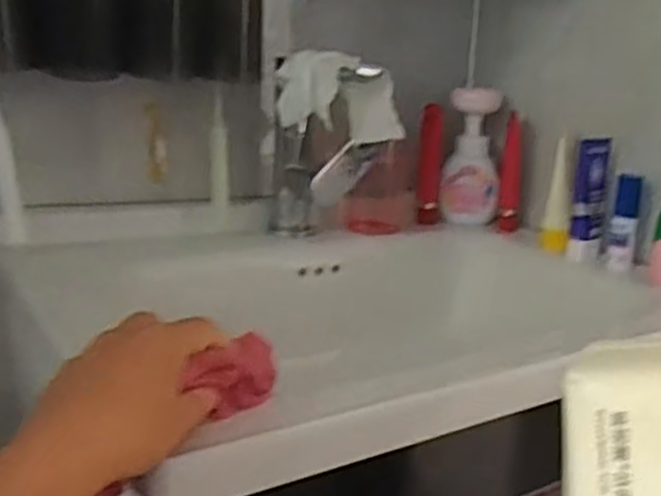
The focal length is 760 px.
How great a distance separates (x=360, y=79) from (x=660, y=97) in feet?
1.101

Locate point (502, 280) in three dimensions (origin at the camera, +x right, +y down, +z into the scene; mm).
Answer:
(210, 39, 901)

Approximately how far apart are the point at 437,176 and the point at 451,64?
0.178 metres

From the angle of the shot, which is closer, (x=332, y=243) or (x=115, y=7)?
(x=115, y=7)

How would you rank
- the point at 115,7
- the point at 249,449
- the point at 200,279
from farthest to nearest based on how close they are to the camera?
the point at 200,279 → the point at 115,7 → the point at 249,449

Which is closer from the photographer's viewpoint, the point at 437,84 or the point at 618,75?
the point at 618,75

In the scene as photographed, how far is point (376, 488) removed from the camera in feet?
4.281

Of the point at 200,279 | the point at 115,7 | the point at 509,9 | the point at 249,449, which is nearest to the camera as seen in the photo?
the point at 249,449

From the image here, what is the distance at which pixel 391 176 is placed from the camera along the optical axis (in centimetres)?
99.9

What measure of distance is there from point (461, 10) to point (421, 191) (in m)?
0.262

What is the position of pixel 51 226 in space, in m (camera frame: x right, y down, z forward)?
(-0.265, -0.019, 0.810)

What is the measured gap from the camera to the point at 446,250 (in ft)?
2.980

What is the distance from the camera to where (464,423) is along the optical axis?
503 mm

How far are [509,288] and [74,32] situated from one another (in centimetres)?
52.0

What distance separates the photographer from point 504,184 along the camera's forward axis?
3.177 feet

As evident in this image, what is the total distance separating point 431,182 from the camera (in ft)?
3.315

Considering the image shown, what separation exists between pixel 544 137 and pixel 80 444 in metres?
0.762

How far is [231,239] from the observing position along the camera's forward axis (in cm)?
86.2

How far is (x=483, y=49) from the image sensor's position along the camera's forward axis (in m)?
1.055

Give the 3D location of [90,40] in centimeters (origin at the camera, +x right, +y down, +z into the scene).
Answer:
(-20.4, -18.0, 73.4)

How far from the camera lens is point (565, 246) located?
34.25 inches

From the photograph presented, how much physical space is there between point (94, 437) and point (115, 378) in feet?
0.115
